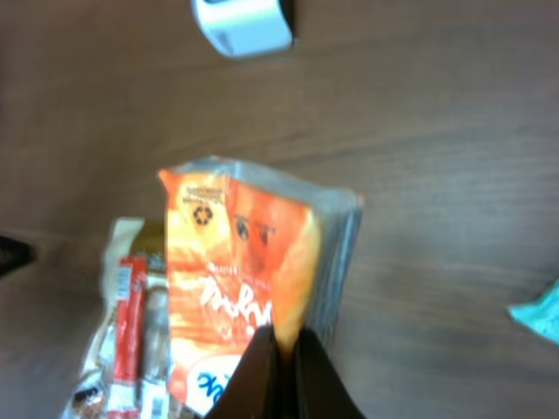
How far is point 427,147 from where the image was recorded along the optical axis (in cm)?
33.0

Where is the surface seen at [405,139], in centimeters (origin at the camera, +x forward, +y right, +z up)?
(33.9, 11.5, 6.4)

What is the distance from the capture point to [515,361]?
28.0 centimetres

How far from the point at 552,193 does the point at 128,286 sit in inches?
15.65

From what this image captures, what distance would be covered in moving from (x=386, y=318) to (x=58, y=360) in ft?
1.316

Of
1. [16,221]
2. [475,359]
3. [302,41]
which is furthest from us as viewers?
[16,221]

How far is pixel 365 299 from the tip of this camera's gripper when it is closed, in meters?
0.253

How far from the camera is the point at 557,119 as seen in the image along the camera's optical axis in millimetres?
292

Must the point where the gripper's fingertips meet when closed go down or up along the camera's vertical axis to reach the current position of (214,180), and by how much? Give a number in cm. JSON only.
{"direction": "up", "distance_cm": 4.2}

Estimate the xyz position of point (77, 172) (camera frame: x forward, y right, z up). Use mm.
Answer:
(507, -267, 49)

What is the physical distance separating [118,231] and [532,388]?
1.438 feet

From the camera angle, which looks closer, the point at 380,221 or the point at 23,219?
the point at 380,221

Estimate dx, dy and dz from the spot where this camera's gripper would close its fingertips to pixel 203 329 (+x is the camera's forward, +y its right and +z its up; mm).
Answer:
(17, -25, -1)

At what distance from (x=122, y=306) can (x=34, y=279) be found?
0.657 feet

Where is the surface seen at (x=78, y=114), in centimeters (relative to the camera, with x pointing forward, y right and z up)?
(52.4, -27.5, 13.0)

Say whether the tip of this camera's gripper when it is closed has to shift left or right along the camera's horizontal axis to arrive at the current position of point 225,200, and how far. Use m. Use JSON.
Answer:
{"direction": "left", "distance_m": 0.017}

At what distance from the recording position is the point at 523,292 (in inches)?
11.20

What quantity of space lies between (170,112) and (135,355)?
27.4cm

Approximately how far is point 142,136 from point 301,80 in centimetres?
21.1

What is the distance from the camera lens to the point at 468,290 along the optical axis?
11.82 inches

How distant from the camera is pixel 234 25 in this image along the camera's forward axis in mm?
375

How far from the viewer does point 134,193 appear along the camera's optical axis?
46.0 centimetres

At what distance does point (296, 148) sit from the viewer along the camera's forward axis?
38.2 cm

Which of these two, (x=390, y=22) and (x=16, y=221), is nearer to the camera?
(x=390, y=22)

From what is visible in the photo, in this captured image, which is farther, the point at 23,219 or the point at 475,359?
the point at 23,219

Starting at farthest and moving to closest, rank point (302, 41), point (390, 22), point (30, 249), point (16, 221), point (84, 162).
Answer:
1. point (16, 221)
2. point (84, 162)
3. point (302, 41)
4. point (390, 22)
5. point (30, 249)

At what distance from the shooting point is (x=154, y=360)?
381 mm
